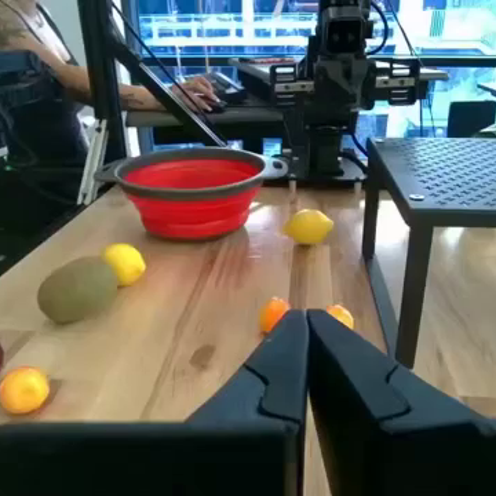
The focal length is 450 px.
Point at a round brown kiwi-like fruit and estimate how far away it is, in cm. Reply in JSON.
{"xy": [77, 290], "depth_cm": 39.5}
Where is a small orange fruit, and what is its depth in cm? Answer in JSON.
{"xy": [22, 391], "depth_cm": 30.3}
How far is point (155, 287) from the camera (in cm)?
46.7
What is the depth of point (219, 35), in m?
3.556
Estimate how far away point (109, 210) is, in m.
0.663
